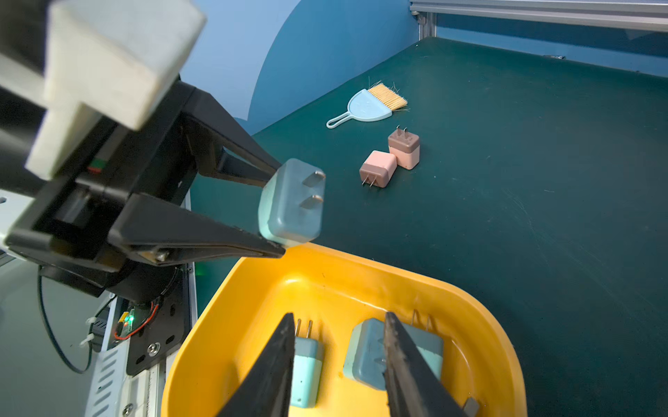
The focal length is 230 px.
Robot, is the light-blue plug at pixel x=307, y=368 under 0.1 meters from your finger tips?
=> nope
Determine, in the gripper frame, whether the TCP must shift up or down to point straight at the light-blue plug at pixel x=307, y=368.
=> down
